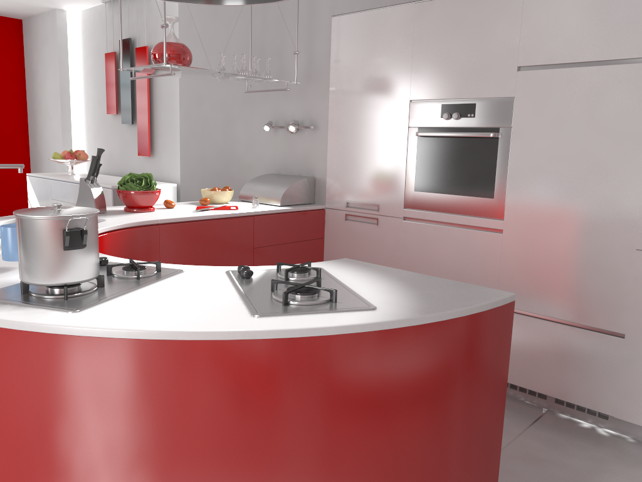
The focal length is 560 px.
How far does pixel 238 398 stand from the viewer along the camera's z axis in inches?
45.9

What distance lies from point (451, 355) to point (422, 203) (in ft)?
5.96

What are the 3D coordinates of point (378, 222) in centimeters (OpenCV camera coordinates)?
(34, -11, 330)

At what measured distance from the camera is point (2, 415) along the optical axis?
3.96ft

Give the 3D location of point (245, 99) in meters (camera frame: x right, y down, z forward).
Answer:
(-0.54, -1.02, 3.99)

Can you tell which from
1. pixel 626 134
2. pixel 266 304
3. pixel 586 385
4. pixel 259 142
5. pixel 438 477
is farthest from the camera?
pixel 259 142

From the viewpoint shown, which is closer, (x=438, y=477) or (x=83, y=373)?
(x=83, y=373)

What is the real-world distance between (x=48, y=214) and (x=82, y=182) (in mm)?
1653

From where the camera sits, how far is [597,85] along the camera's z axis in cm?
242

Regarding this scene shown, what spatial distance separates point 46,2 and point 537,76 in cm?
515

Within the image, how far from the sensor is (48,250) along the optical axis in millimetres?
1268

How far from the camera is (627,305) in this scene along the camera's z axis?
2.42 m

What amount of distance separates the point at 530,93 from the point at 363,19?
1117mm

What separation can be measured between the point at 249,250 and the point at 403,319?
1.99 metres

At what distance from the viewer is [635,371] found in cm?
243

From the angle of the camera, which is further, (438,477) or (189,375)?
(438,477)

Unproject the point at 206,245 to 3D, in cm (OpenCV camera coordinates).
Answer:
(-60, 2, 293)

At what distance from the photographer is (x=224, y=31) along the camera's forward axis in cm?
408

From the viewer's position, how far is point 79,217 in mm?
1289

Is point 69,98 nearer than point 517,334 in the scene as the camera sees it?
No

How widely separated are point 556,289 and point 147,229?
6.44ft

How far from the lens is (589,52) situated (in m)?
2.42

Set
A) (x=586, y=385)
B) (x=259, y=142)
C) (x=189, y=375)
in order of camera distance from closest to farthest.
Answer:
(x=189, y=375) < (x=586, y=385) < (x=259, y=142)
